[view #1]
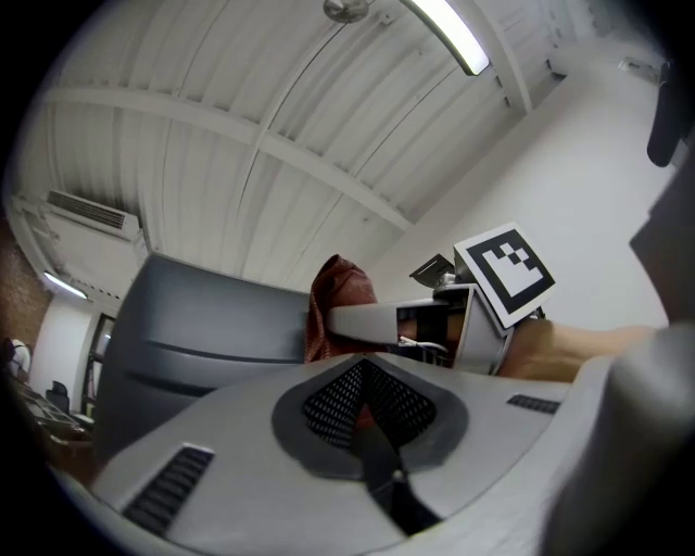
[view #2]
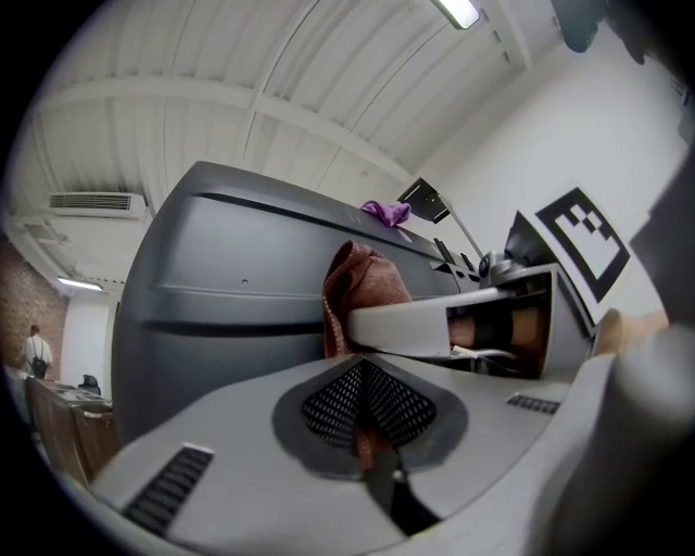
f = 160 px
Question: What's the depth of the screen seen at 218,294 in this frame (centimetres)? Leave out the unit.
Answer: 10.6

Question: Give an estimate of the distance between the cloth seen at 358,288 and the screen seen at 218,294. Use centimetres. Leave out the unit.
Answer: 11.0

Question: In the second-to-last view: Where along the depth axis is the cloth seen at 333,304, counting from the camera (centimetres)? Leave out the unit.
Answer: 15.5

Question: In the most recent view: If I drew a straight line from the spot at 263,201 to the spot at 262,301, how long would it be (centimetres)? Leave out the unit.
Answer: 12.7

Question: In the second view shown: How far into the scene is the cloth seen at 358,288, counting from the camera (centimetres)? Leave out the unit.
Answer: 12.2

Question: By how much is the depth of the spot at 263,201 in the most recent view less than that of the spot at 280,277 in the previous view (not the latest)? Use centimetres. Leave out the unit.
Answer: 182.1

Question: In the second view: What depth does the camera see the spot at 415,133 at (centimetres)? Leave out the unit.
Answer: 116.8

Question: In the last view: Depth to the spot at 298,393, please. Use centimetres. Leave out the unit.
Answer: 6.2

